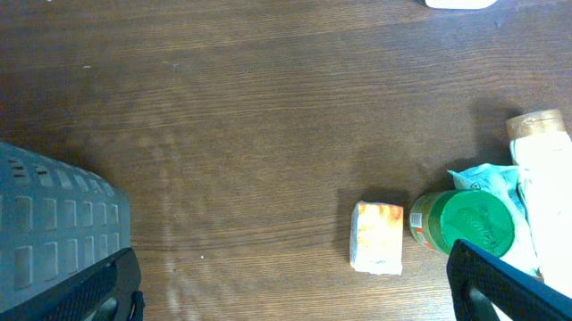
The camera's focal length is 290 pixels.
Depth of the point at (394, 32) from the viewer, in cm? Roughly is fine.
39 cm

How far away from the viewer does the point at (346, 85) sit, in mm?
381 mm

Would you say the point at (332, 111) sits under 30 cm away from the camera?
no

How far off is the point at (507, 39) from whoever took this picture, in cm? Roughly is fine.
38 cm

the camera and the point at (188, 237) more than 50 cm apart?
no

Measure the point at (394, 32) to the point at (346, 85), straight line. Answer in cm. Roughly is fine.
10 cm

